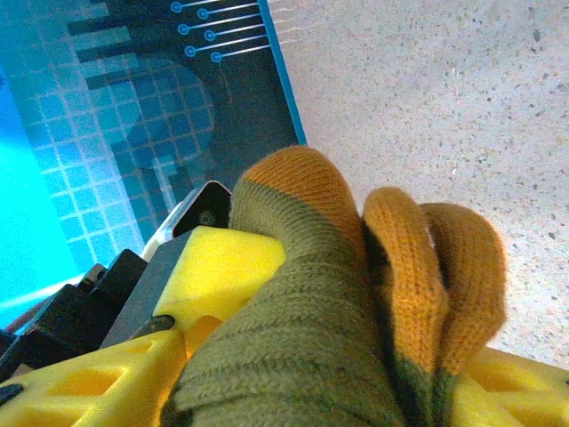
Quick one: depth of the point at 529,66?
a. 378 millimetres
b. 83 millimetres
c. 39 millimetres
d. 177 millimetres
d.
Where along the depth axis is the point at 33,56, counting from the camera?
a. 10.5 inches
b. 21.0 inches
b.
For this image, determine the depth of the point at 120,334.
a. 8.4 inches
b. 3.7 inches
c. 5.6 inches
b.
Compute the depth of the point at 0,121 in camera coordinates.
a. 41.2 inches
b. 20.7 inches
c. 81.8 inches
b.
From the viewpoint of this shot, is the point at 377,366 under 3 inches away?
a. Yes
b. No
a.
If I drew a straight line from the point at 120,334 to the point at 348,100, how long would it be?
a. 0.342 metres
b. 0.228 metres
a.
